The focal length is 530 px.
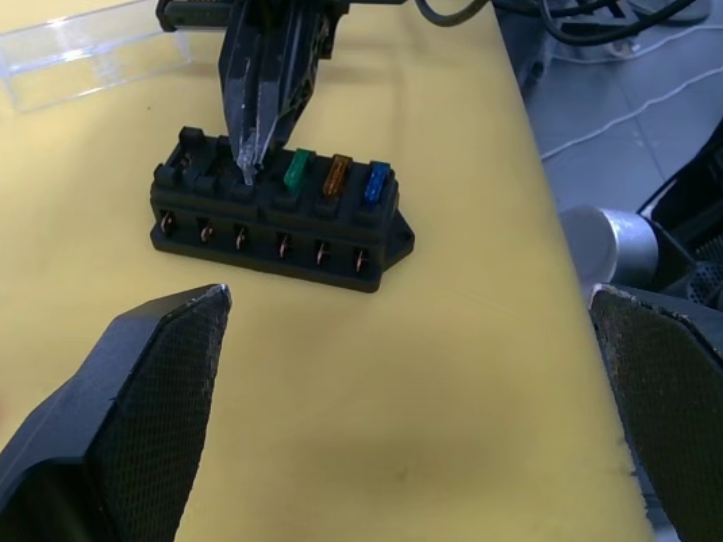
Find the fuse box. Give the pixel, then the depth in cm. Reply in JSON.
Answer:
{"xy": [272, 215], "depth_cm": 18.9}

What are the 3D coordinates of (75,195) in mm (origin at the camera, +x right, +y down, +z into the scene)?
(-127, -34, 232)

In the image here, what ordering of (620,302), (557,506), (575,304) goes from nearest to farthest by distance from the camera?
(620,302) → (557,506) → (575,304)

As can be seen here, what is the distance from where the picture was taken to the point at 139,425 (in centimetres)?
6.6

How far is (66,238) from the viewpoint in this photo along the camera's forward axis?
0.720ft

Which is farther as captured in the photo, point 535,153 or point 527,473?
point 535,153

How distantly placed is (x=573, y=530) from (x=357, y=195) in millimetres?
127

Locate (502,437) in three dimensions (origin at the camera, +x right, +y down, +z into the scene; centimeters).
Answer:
(4.5, 5.4, 17.2)

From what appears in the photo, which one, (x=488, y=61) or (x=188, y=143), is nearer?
(x=188, y=143)

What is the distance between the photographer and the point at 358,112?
270 millimetres

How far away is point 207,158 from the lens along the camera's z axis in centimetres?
19.7

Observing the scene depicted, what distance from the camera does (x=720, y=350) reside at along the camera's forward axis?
7.0cm

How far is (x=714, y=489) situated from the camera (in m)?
0.069

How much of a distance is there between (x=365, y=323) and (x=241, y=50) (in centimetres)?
11.0

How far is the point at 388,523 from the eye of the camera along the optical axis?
155mm

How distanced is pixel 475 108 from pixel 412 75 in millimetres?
41

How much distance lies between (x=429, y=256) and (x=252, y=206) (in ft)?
0.246

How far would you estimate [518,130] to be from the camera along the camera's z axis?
0.873 ft

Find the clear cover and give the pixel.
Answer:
(83, 53)
